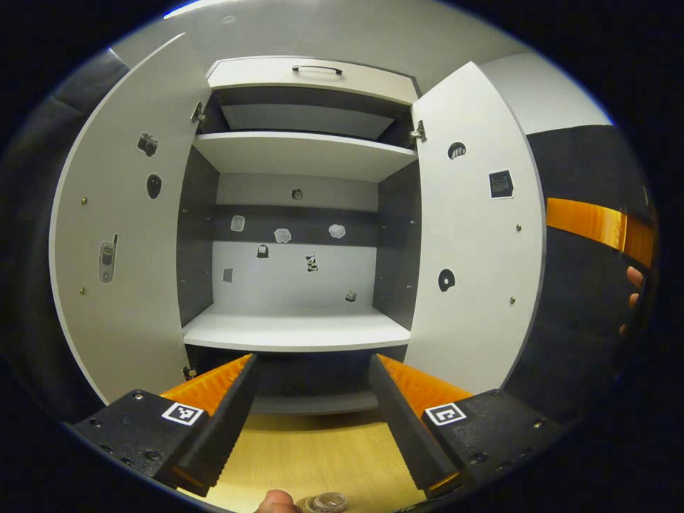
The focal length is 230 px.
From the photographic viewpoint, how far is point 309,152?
452 mm

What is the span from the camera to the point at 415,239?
0.464 metres

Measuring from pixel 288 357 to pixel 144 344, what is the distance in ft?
1.440

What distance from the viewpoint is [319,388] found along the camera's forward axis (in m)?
0.442

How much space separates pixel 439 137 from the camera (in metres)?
0.349

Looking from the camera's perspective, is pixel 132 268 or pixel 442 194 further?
pixel 442 194

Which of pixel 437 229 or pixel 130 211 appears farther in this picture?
pixel 437 229

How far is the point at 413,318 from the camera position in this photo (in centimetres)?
39.8

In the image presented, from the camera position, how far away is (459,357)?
0.264 metres

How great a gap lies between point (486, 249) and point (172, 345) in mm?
502

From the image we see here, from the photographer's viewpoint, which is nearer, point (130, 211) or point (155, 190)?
point (130, 211)

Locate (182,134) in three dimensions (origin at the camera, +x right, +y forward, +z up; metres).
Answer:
(-0.267, 0.268, 0.247)

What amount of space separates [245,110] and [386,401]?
689 millimetres

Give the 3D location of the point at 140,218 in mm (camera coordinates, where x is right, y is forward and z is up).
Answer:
(-254, 201, 58)

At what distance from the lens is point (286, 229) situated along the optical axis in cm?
61.4

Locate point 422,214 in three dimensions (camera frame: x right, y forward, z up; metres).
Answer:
(0.159, 0.419, 0.092)

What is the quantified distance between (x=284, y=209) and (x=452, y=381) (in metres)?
0.597

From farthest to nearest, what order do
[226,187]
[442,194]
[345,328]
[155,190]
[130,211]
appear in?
1. [226,187]
2. [345,328]
3. [442,194]
4. [155,190]
5. [130,211]

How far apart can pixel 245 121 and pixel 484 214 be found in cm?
65.4

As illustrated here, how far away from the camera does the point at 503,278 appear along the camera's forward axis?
228 millimetres

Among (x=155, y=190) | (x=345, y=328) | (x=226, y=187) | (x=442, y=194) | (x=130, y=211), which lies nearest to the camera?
(x=130, y=211)

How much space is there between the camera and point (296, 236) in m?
0.621

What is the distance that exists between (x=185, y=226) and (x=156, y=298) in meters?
0.199
